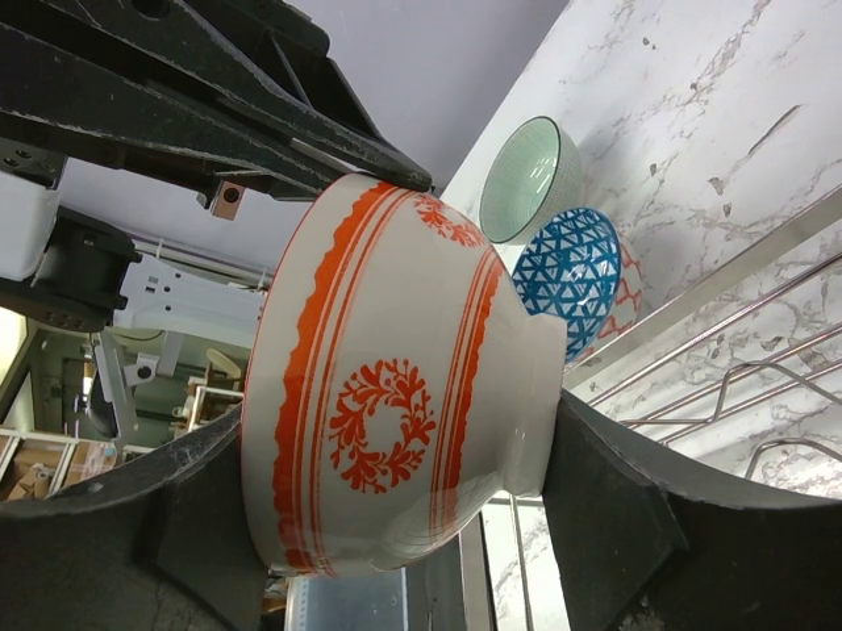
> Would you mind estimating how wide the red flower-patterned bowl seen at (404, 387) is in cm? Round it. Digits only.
7
